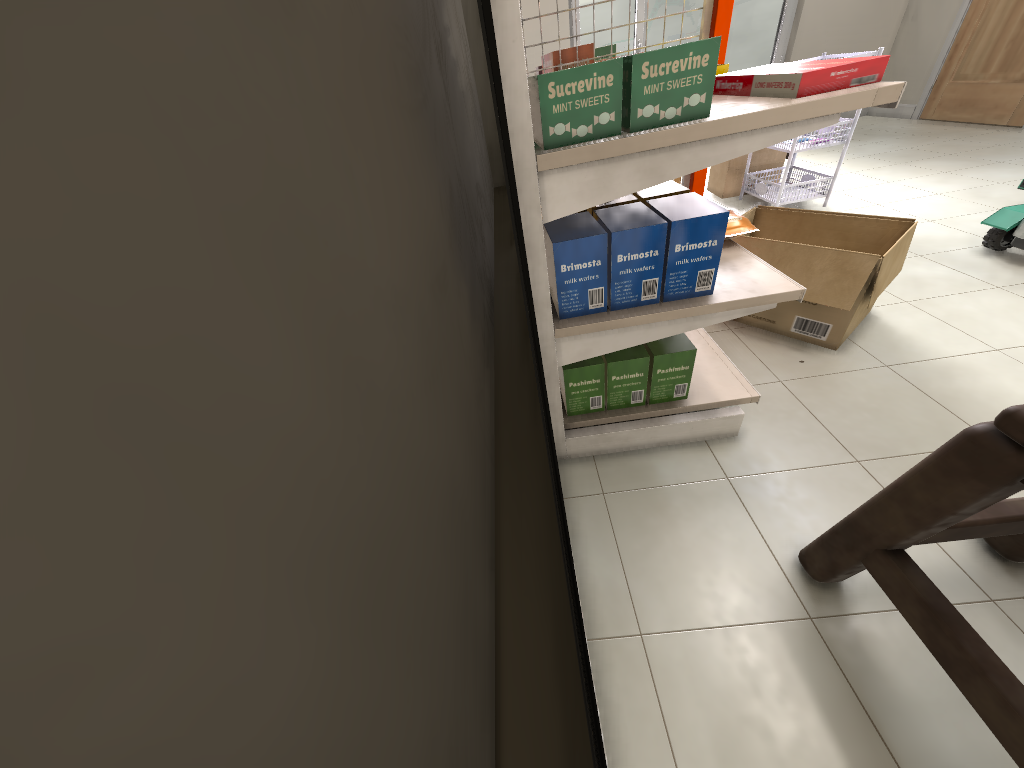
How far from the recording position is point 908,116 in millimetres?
3137

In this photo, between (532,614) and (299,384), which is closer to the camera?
(299,384)

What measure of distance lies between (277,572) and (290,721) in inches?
3.07

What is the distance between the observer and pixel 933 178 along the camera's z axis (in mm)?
2064

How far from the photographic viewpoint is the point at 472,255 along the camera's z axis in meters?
1.237

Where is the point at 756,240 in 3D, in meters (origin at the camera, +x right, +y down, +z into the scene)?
(0.782, -0.459, 1.156)

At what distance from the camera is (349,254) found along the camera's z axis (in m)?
0.344

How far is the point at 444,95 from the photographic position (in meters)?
1.148

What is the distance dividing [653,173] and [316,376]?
57.1 cm

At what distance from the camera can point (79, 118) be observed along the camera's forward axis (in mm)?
140

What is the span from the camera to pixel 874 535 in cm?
55.0

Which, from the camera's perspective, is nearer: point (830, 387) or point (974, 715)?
point (974, 715)

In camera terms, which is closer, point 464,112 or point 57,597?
point 57,597

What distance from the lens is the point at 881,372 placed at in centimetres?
104.9

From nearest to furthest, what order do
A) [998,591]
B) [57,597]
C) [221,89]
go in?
[57,597] < [221,89] < [998,591]

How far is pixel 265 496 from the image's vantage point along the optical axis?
20.1cm

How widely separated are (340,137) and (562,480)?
0.829m

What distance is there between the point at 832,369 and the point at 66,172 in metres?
1.479

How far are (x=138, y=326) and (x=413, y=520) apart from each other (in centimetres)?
30.8

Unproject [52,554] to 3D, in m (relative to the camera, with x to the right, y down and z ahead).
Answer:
(-0.145, 0.054, 0.114)

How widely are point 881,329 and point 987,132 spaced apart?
295.2 cm

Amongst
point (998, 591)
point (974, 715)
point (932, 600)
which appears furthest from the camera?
point (998, 591)

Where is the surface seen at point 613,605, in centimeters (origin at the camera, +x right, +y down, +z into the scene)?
(20.0, 43.7, 71.3)
